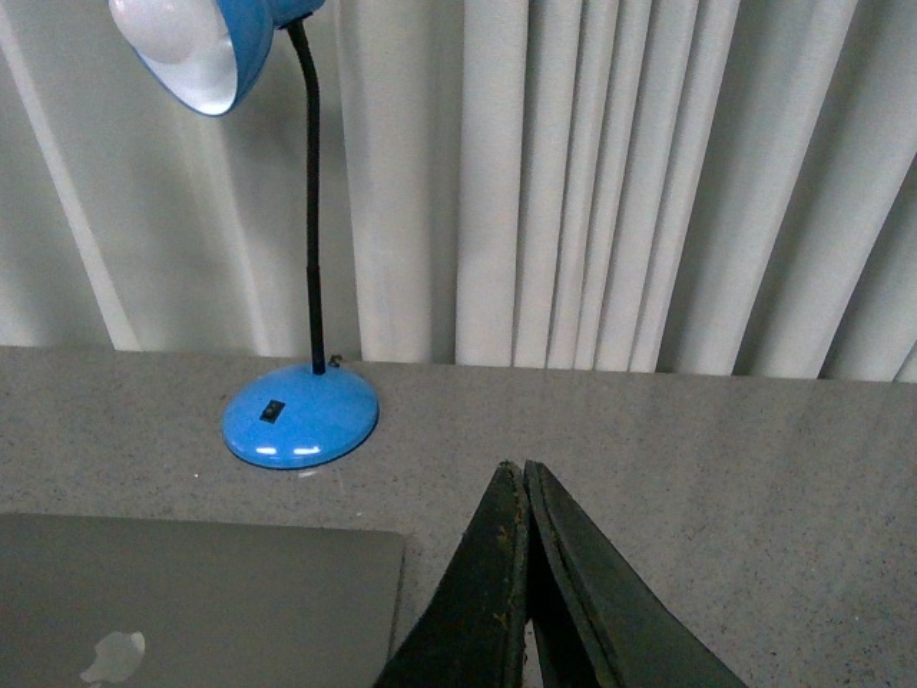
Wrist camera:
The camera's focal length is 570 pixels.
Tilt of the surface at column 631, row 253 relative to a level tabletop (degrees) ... 84
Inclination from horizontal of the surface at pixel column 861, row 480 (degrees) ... 0
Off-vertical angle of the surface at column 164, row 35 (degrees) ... 28
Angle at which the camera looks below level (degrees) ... 31
